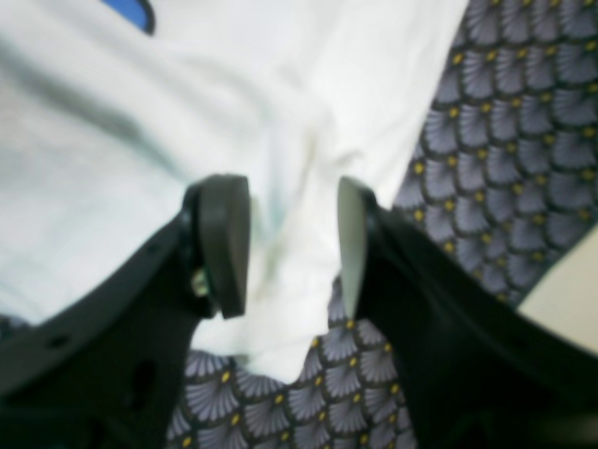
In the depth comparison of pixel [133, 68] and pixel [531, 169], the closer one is pixel [133, 68].
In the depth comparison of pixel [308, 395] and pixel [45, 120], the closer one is pixel [45, 120].
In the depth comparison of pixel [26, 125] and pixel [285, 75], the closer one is pixel [26, 125].
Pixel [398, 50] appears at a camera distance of seventeen centimetres.
